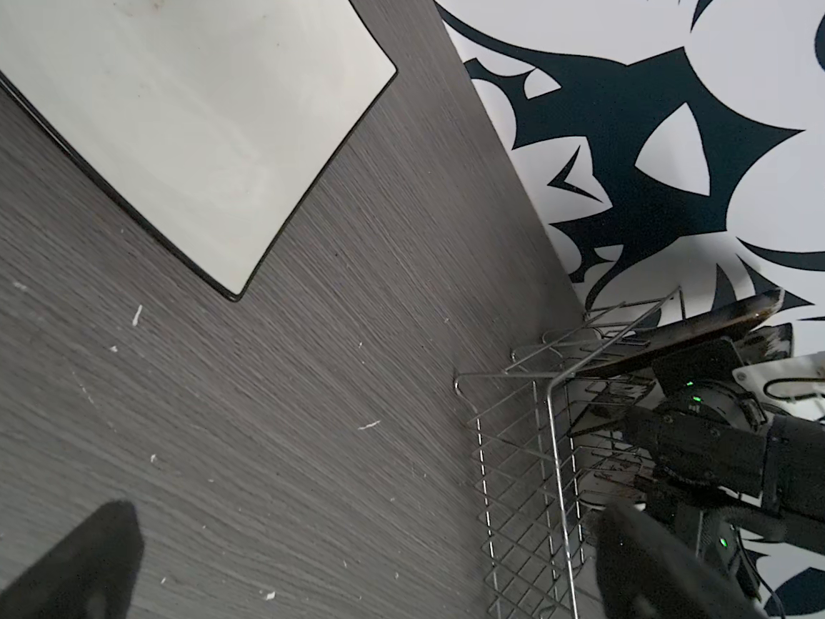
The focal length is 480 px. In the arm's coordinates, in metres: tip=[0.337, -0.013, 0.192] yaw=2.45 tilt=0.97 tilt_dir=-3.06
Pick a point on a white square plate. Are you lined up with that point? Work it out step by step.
White square plate: at (117, 41)
Where the gripper would land if it went straight down: (68, 425)
Error right in the image: about 0.004 m
Error up in the image: about 0.171 m
Image right, in the arm's axes = (cos(yaw), sin(yaw)) = (cos(2.45), sin(2.45)) = (-0.770, 0.638)
Image up, in the arm's axes = (-sin(yaw), cos(yaw)) = (-0.638, -0.770)
Move = error right * image right + error up * image up = 0.004 * (-0.770, 0.638) + 0.171 * (-0.638, -0.770) = (-0.112, -0.129) m
Target = tip + move = (0.337, -0.013) + (-0.112, -0.129) = (0.225, -0.142) m
Length of the move = sqrt((-0.112)^2 + (-0.129)^2) = 0.171 m
Lined up (within 0.02 m)? 0.171 >= 0.02, so no
